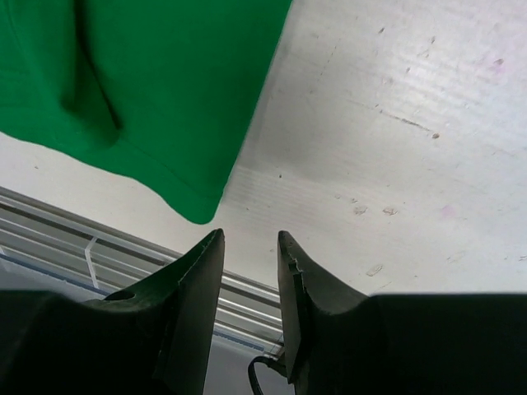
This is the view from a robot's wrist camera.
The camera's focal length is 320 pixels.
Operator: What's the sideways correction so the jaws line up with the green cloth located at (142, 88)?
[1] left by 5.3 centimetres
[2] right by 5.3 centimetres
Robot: [1] left by 5.3 centimetres
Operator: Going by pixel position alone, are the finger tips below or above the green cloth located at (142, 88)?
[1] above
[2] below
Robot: [2] below
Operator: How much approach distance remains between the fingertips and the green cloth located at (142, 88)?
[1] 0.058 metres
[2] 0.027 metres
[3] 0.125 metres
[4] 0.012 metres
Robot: [1] 0.058 metres
